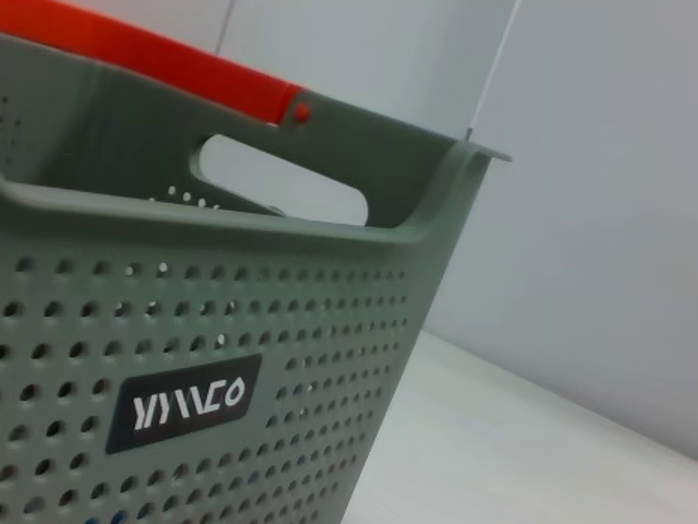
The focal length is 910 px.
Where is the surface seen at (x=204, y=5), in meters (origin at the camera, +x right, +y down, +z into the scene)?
(-0.088, -0.157, 0.558)

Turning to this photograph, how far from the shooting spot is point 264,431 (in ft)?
0.962

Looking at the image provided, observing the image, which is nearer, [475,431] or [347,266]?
[347,266]

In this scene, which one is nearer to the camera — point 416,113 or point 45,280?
point 45,280

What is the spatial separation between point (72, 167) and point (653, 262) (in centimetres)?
53.9

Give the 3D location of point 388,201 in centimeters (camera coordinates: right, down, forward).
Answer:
(1.8, -2.8, 42.5)

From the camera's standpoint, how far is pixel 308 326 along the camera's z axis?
0.958 feet

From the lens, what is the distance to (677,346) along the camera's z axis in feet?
2.712

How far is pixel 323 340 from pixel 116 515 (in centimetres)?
9.1

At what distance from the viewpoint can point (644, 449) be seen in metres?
0.783

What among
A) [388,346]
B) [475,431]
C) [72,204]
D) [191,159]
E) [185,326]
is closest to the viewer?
[72,204]

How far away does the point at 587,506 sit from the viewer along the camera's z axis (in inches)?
23.62

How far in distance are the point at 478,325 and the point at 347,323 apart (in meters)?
0.609

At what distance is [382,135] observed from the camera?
429 mm

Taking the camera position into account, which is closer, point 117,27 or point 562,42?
point 117,27

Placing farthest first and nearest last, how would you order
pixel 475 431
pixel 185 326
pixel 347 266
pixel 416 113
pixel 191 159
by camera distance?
pixel 416 113, pixel 475 431, pixel 191 159, pixel 347 266, pixel 185 326

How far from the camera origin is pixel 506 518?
534 millimetres

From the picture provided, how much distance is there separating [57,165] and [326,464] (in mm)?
250

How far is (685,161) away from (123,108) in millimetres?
522

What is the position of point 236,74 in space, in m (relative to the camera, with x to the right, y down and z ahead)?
(-0.059, -0.098, 0.478)

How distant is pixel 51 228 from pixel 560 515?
455 millimetres

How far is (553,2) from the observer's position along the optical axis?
0.864 metres

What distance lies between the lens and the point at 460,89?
0.852 meters
